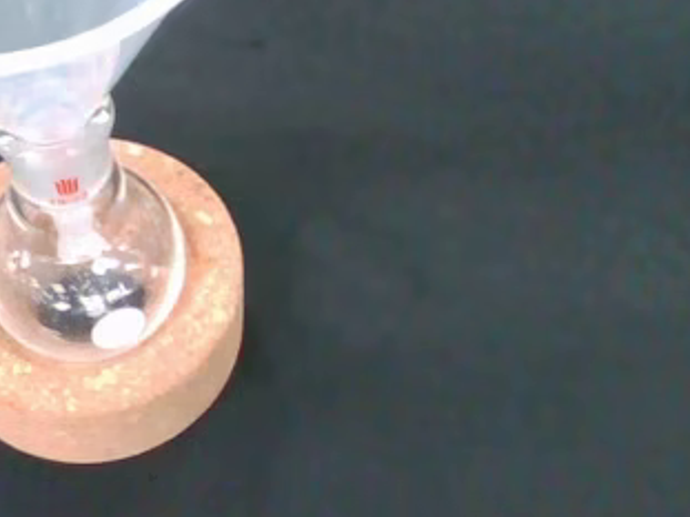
The small flask @ (80, 274) sits 0.31 metres from the camera.
The camera depth at the point at (435, 353) is 0.36 metres.
Along the camera's viewing axis, the point at (163, 63) is 0.40 metres out.
From the camera's viewpoint, the farther of the point at (205, 63) and the point at (189, 345) is the point at (205, 63).
Along the camera's viewing axis, the point at (433, 18) is 0.42 metres out.
The point at (475, 464) appears at a camera distance of 0.35 metres.
